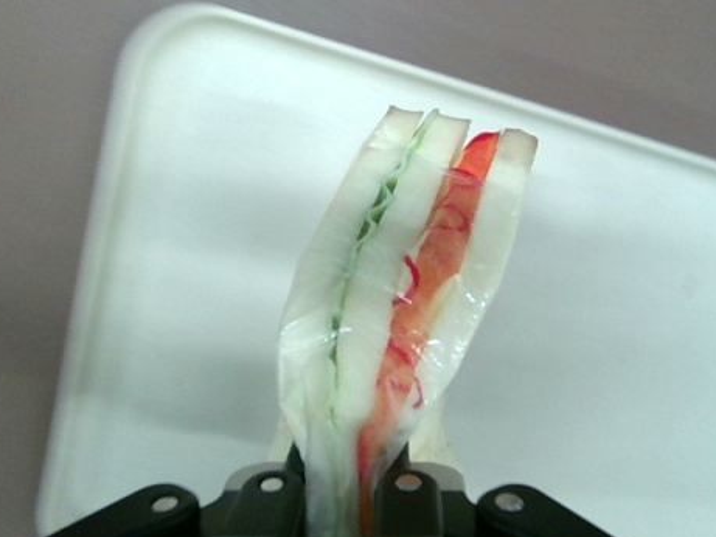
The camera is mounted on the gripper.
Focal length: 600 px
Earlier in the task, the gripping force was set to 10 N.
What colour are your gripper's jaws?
Black

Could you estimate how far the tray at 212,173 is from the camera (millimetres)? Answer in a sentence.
That's 254 millimetres.

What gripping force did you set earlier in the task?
The gripping force was set to 10 N.

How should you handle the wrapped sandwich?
Grip it gently so that the soft bread isn't crushed and the filling isn't squeezed out.

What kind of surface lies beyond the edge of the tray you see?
It is a plain, greyish-brown surface.

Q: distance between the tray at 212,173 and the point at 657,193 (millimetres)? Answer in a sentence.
I'd say 191 millimetres.

